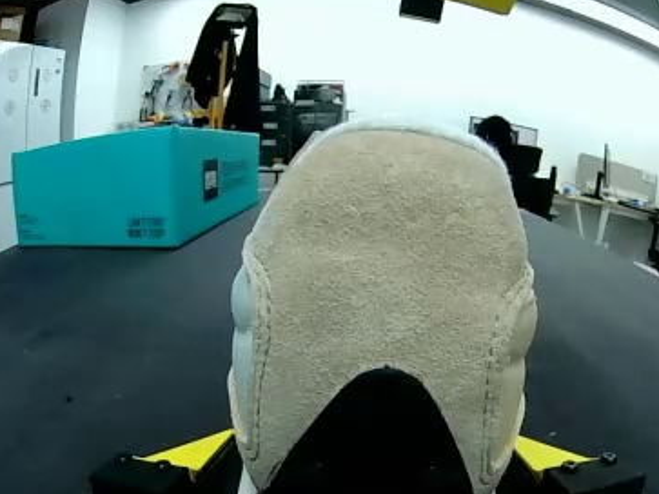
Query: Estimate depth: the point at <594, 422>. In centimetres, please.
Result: 14.3 cm from the camera.
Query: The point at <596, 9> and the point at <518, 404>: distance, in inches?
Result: About 145.8 in.
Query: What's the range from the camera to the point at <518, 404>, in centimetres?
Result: Looks like 7.6 cm.
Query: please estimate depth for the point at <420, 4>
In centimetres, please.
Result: Estimated at 16.2 cm.
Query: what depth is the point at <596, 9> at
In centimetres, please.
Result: Its depth is about 221.1 cm.
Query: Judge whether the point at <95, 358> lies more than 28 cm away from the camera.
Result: no
